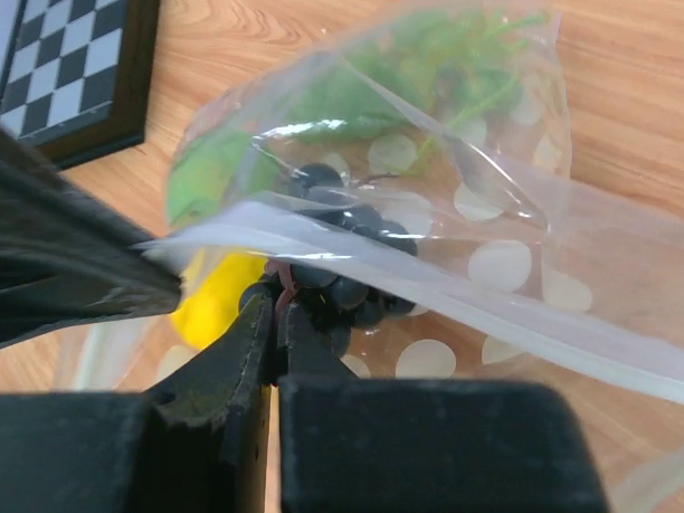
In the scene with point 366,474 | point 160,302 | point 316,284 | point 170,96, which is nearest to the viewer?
point 366,474

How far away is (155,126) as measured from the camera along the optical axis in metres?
0.368

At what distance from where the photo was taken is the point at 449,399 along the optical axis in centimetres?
3.5

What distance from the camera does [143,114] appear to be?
37.3 centimetres

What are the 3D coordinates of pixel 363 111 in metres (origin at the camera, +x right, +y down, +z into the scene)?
(0.011, -0.077, 0.255)

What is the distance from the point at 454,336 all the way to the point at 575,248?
0.218 ft

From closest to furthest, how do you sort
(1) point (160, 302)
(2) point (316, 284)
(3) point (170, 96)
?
(1) point (160, 302)
(2) point (316, 284)
(3) point (170, 96)

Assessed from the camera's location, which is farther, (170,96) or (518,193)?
(170,96)

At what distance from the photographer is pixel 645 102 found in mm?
238

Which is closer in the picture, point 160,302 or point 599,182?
point 160,302

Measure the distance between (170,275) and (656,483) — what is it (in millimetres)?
198

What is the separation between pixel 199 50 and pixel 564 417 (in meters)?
0.405

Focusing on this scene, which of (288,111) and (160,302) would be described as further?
(288,111)

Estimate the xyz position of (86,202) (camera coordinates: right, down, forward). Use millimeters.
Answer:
(-54, -11, 96)

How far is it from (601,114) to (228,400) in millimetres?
242

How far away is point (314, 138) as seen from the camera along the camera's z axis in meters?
0.262

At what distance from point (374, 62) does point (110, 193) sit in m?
0.236

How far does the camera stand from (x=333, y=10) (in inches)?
13.11

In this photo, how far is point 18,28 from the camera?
435 millimetres

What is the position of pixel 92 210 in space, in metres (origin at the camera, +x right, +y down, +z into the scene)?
(-0.053, -0.010, 0.097)

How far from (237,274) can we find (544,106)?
0.548 feet

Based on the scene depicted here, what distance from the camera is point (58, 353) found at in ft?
1.093

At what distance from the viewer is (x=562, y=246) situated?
22.1 centimetres
